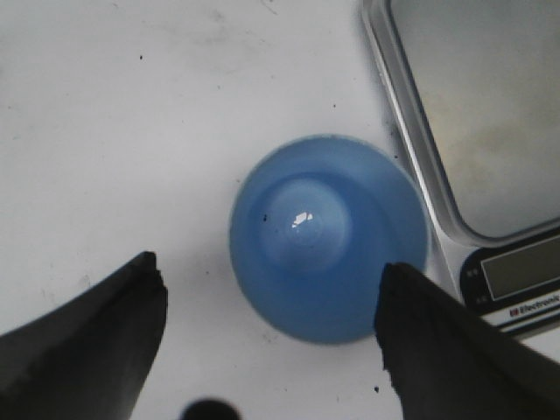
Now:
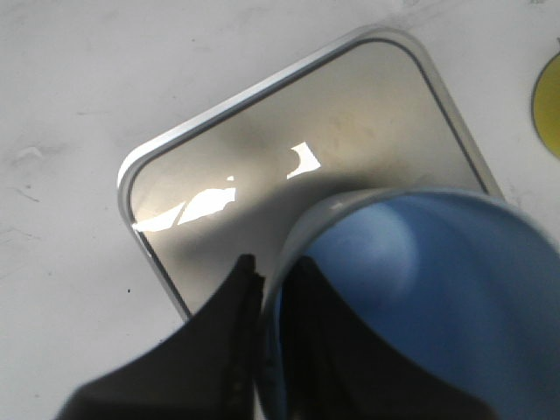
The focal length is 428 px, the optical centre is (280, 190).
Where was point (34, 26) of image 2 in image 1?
out of view
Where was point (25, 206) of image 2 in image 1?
[267, 18]
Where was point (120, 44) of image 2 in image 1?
out of view
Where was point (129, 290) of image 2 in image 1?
[335, 106]
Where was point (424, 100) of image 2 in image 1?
out of view
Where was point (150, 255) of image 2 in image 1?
[398, 46]
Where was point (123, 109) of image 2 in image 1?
out of view
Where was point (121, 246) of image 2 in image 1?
[337, 67]
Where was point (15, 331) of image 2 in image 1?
[235, 119]
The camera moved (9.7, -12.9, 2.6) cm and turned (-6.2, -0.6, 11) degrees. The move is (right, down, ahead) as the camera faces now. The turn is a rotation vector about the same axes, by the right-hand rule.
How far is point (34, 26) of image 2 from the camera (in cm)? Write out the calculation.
Same point in image 1: out of view, so can't triangulate
Estimated depth ≈ 20.5 cm
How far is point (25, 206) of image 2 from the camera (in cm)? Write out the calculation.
Same point in image 1: (267, 18)
Lens distortion: small
Without the rotation = (267, 18) rotated by (6.2, 0.6, -11) degrees = (232, -32)
Shift in y = -32 - 206 = -238 px
Pixels from centre = -32 - 190 = -222 px
Depth = (focal length * move down - pixels from centre * move ahead) / shift = (428 * (-12.9) - (-222) * 2.6) / (-238) = (-5521.2 - (-577.2)) / (-238) = -4944 / (-238) = 20.8 cm
